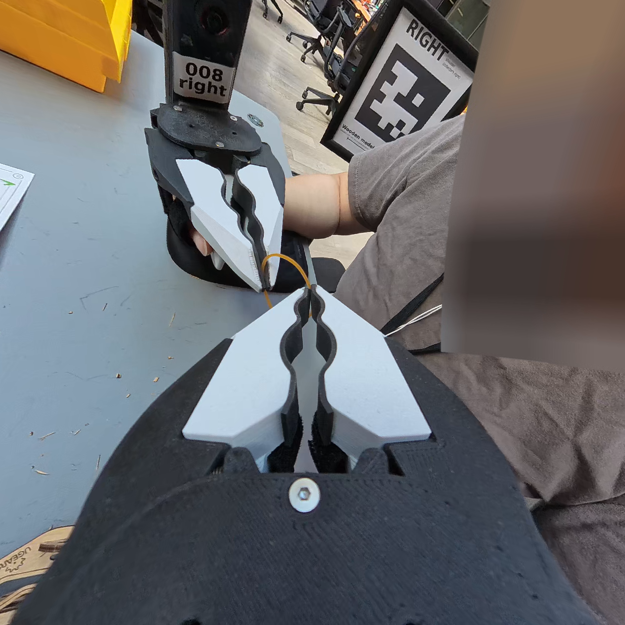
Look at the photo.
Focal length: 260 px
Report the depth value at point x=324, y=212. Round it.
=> 41 centimeters.
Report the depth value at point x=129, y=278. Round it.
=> 26 centimeters.
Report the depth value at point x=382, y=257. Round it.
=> 34 centimeters.
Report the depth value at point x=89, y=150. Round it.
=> 30 centimeters.
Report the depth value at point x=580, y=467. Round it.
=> 21 centimeters.
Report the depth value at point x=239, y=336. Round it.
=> 10 centimeters.
